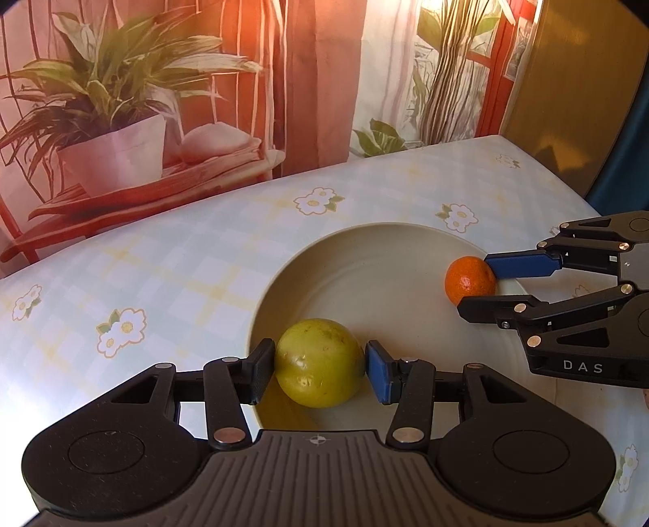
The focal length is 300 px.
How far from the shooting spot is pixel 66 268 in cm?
21.6

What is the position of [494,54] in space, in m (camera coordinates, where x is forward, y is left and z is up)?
(0.374, -0.322, 0.399)

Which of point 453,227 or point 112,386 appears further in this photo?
point 453,227

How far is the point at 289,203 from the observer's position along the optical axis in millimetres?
272

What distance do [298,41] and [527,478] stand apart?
394mm

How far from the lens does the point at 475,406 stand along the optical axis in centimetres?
6.7

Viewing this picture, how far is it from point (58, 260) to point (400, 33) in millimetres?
498

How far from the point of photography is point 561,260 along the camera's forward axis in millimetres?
150

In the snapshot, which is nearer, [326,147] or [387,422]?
[387,422]

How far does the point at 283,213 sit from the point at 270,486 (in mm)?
237

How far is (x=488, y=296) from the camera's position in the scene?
16.1 centimetres

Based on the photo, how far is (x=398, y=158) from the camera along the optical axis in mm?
336

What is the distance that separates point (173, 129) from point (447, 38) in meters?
0.41

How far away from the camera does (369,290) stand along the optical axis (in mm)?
205

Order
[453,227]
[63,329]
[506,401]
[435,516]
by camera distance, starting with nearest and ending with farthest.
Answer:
[435,516]
[506,401]
[63,329]
[453,227]

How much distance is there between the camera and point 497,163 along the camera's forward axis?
350 millimetres

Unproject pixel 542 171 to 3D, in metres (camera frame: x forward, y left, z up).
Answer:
(0.359, -0.350, 0.158)

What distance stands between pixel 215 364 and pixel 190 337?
10.0 centimetres

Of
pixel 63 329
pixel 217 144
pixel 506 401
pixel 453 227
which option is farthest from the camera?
pixel 217 144

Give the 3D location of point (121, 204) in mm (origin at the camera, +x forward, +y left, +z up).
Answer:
(323, 250, 88)

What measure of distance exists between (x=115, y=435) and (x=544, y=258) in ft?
0.73

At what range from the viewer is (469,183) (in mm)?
310

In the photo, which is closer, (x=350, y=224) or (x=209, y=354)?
(x=209, y=354)
